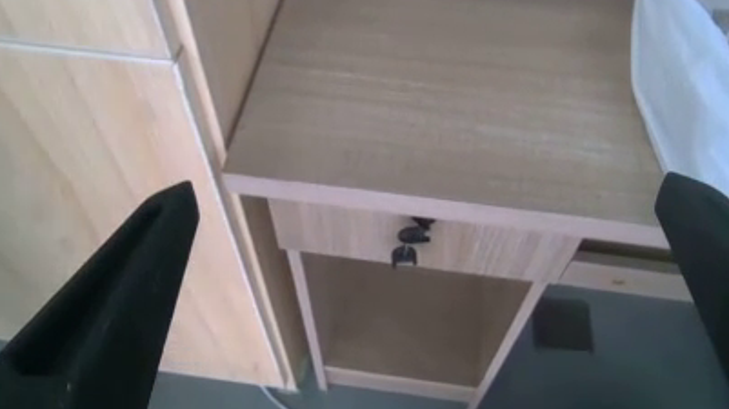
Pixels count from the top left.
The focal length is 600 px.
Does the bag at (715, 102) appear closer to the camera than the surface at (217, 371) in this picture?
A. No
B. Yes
B. Yes

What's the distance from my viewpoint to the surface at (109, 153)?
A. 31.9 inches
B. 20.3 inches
B. 20.3 inches

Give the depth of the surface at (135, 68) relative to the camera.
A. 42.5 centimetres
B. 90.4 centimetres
A. 42.5 centimetres

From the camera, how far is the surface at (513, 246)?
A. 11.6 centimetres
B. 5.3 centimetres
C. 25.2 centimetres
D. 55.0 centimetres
D. 55.0 centimetres

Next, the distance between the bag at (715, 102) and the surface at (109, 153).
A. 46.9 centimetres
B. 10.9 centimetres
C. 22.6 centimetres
A. 46.9 centimetres

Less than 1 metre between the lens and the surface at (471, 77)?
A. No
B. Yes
B. Yes

